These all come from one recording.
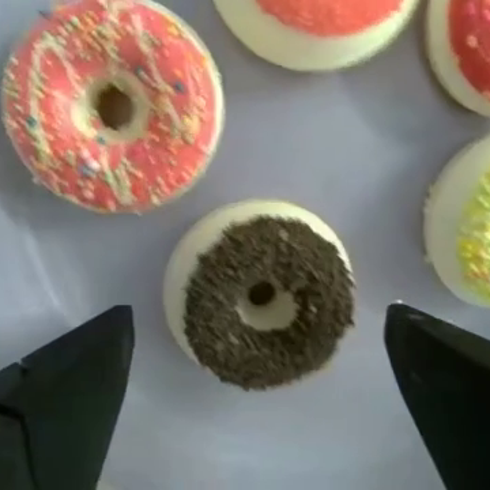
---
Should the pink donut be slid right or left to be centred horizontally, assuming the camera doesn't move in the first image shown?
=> Right
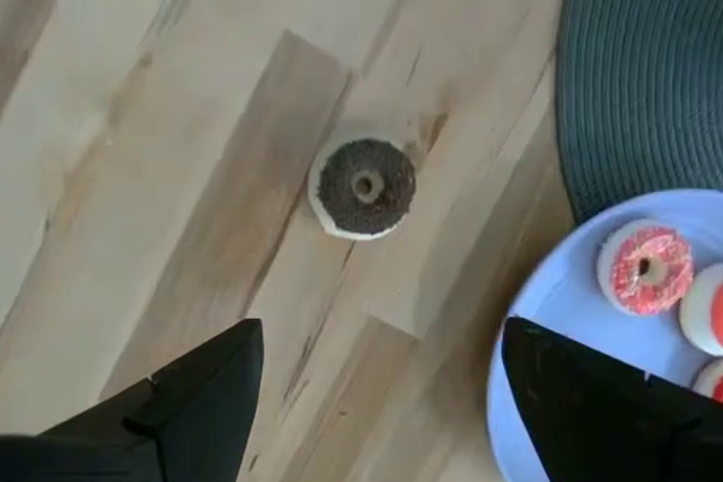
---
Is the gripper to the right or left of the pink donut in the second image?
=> Left
